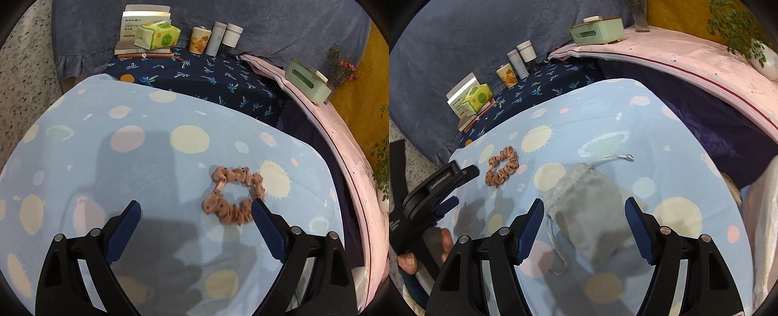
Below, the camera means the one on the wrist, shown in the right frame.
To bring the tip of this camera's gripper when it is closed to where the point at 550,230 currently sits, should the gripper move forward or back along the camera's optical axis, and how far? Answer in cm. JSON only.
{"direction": "forward", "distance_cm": 2.1}

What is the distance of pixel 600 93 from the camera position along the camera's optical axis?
11.22 inches

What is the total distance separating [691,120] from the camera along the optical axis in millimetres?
435

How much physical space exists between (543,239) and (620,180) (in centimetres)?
10.6

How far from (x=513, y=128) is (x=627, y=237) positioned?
306mm

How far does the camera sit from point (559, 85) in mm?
549

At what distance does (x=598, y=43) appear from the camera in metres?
0.435

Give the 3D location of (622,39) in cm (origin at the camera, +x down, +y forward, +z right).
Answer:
(-54.9, 48.0, 16.7)

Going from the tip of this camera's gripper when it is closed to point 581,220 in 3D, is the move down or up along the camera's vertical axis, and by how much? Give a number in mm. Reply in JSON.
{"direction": "down", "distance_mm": 19}

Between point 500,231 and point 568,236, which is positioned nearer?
point 500,231

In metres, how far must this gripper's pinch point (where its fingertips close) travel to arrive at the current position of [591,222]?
0.022

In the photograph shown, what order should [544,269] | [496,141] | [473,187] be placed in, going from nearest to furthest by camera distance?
[544,269]
[473,187]
[496,141]

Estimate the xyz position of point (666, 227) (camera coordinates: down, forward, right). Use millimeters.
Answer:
(38, 73, 48)

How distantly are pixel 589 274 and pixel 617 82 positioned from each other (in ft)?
1.137

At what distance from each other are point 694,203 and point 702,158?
6.1 cm

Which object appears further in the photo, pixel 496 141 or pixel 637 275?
pixel 496 141

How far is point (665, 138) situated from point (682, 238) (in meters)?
0.139

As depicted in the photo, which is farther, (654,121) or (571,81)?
(571,81)

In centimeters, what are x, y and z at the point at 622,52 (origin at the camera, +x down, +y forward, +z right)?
(-31.7, 33.2, 10.9)

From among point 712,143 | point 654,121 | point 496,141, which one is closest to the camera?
point 654,121

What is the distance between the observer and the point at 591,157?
0.191m

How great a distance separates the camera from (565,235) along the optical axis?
142 mm

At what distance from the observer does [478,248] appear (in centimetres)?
6.1

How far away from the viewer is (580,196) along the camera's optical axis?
15.5 cm

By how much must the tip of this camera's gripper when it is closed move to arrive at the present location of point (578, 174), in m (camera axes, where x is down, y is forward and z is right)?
(-0.024, 0.041, -0.009)

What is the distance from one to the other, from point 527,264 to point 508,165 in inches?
5.79

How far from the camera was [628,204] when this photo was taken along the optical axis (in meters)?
0.108
